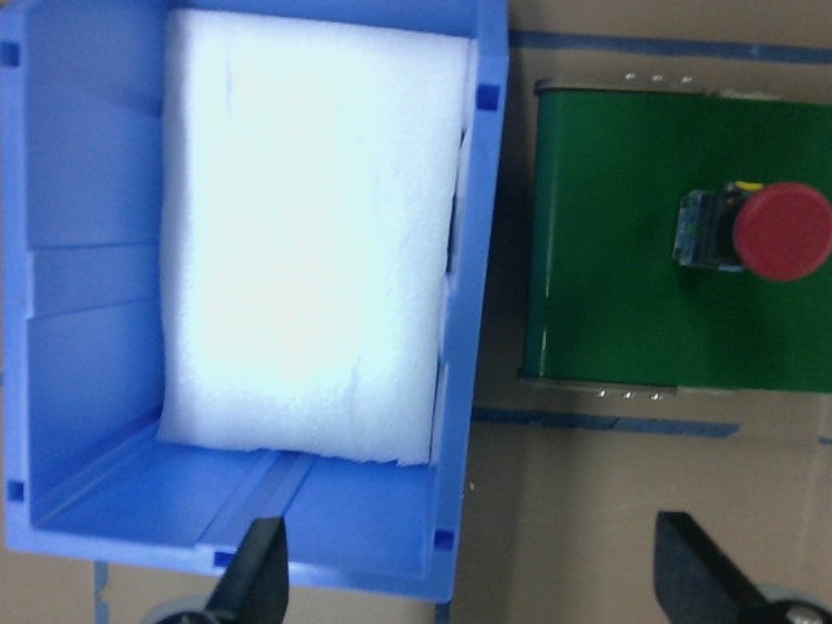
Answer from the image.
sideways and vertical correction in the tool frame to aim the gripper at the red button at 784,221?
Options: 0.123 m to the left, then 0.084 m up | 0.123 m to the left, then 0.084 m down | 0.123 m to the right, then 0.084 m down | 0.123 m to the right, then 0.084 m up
0.123 m to the right, then 0.084 m up
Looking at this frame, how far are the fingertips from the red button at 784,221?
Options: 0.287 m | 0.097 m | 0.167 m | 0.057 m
0.167 m
